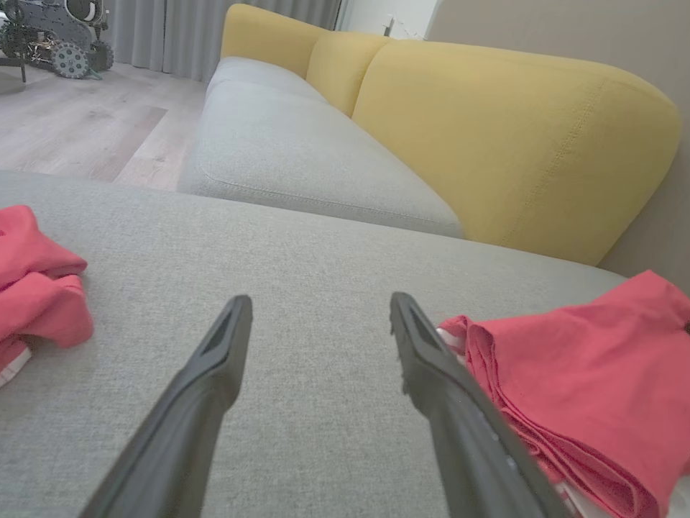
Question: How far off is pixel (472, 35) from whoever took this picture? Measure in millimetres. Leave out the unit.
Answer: 1423

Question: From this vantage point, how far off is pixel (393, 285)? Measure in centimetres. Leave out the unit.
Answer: 33.7

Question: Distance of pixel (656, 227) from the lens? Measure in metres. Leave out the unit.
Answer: 0.756

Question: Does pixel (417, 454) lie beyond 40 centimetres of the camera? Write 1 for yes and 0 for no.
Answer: 0

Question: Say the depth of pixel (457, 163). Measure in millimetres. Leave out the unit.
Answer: 875

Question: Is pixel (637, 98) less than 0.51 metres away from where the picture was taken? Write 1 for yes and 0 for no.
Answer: 0

